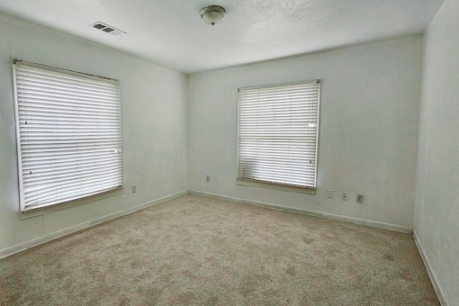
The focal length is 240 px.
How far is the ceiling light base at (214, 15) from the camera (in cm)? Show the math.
Endpoints: (199, 13), (226, 13)
Real span: about 25.8 cm
Span in pixels = 226 - 199 = 27 px
Distance = focal length * real span / span in pixels = 240 * 25.8 / 27 = 229.3 cm
